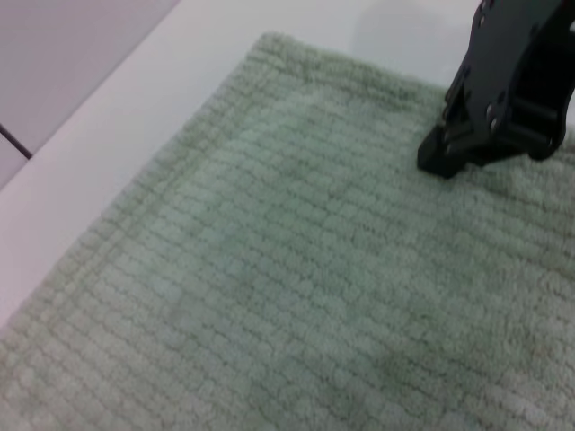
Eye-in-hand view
What is the depth value of pixel column 516, row 286? Use metres. Tell me briefly. -> It's about 0.233 m away.
What is the depth value of pixel column 234, row 14? Use metres. Tell me briefly. -> It's about 0.377 m away.
What is the depth value of pixel column 352, row 412? Use metres. Tell me briefly. -> It's about 0.223 m away.
What is the depth value of pixel column 444, row 155? Use metres. Tell me briefly. -> It's about 0.255 m away.
What is the depth value of pixel column 338, row 78? Use metres. Tell me briefly. -> It's about 0.319 m away.
What is the depth value of pixel column 67, row 272? Use metres. Tell me briefly. -> It's about 0.298 m away.
How far into the scene is pixel column 148, row 355, counting from the camera? Use metres. Tell me briefly. -> Pixel column 148, row 355 sits about 0.259 m away.
